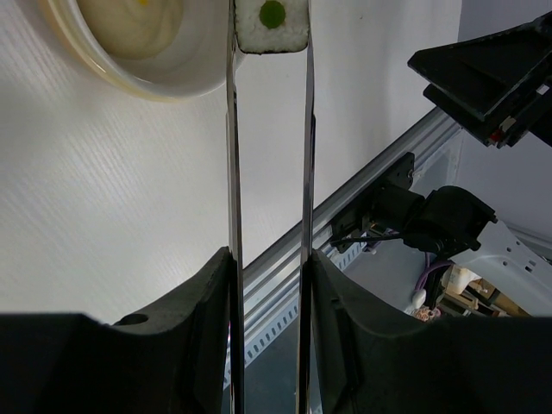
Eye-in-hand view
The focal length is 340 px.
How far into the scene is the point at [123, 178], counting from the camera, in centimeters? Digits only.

24.8

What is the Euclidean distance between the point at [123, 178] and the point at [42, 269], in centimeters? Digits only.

8.4

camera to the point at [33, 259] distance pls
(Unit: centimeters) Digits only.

22.6

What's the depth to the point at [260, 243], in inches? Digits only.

15.1

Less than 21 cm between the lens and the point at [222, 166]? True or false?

False

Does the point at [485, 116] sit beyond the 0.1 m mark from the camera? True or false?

True

